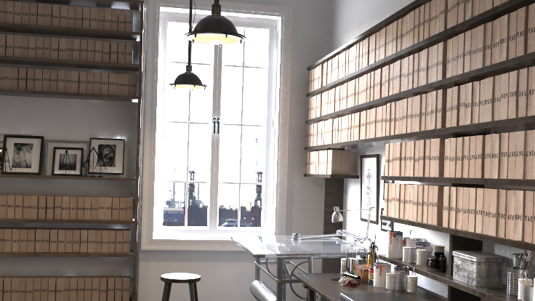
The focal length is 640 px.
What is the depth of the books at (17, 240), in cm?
628.1
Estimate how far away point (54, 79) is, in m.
6.30
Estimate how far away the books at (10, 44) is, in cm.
624.7
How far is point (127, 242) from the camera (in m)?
6.45
